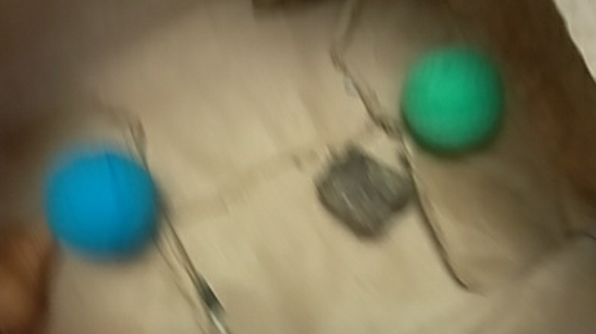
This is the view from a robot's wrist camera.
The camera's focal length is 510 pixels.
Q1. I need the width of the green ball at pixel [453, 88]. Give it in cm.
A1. I'd say 4.2 centimeters.

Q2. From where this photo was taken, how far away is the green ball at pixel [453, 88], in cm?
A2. That's 20.8 centimeters.

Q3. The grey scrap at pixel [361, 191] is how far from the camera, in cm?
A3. Approximately 20.1 centimeters.

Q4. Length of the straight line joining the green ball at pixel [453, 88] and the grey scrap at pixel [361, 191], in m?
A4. Estimated: 0.059 meters.

